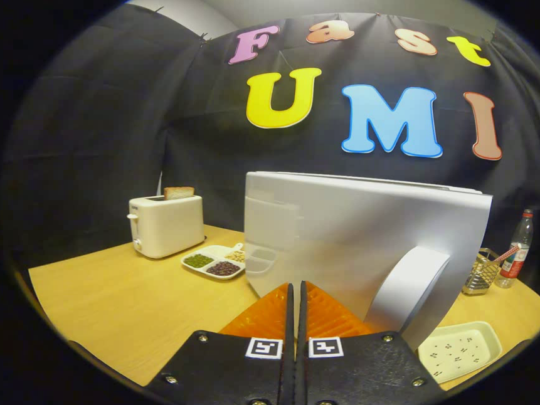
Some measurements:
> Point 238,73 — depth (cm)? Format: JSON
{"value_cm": 76.1}
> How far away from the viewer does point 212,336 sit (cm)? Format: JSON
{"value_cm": 6.7}
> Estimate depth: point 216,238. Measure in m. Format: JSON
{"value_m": 0.686}
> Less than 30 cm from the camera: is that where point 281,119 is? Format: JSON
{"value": false}
